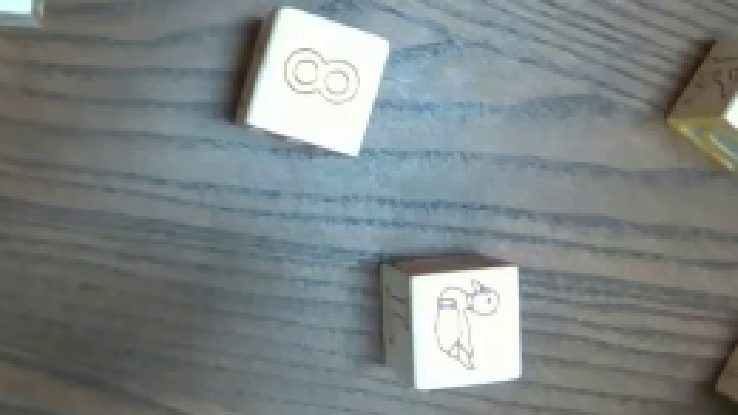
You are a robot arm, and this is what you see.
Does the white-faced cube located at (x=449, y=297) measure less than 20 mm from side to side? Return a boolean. false
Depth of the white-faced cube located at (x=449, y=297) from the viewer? 238 mm
